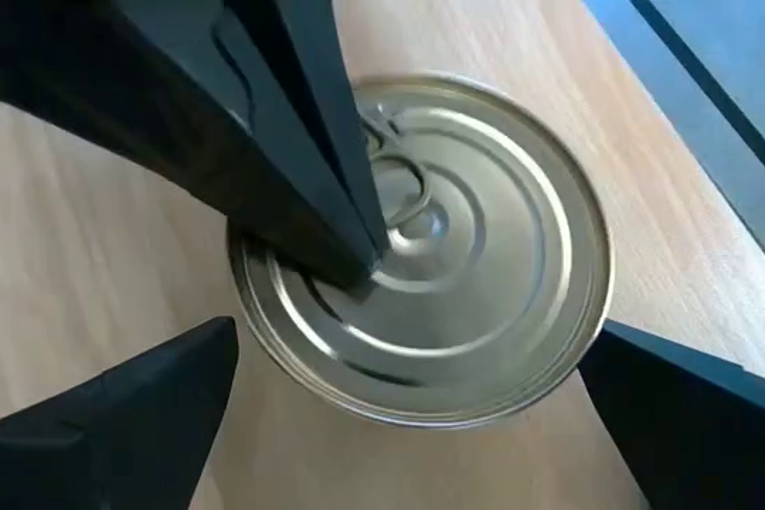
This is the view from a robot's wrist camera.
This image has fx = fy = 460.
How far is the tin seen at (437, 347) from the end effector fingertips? 1.0 centimetres in a straight line.
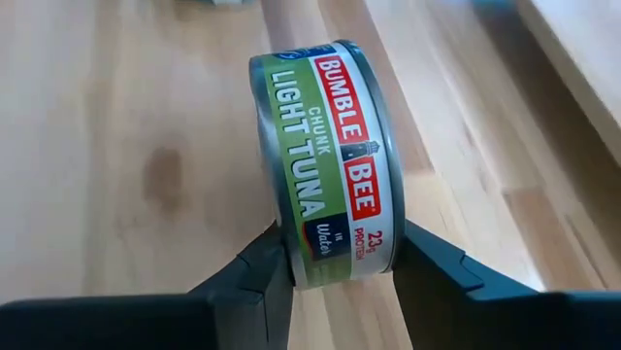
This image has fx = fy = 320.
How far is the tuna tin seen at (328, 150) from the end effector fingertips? 3.9 centimetres in a straight line.
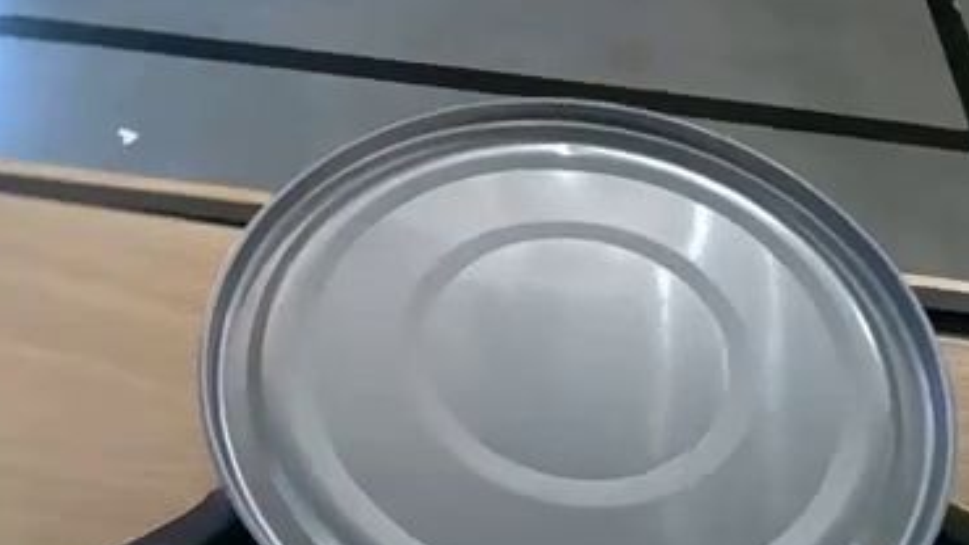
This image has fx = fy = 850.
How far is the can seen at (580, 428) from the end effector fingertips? 2.1 centimetres in a straight line.
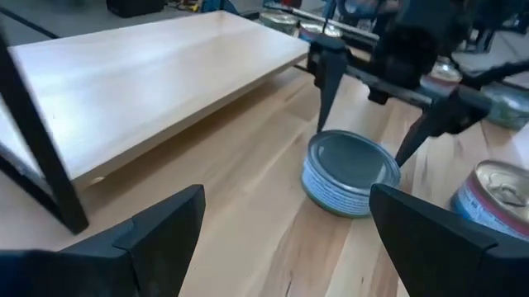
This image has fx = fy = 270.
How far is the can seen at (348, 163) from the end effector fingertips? 14.1 centimetres in a straight line.
